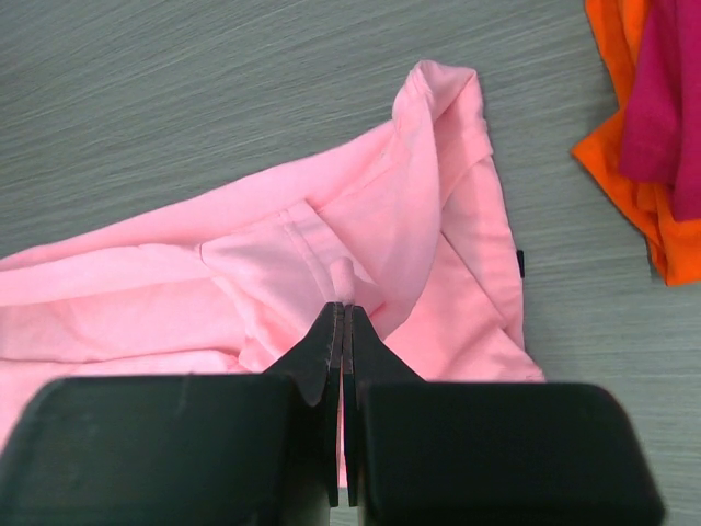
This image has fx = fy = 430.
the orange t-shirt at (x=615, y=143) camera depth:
22.8 cm.
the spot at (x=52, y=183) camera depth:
42.7 cm.
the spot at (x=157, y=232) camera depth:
36.0 cm.
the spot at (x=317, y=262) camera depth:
29.0 cm.
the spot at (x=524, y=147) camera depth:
25.6 cm.
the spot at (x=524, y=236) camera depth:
25.3 cm.
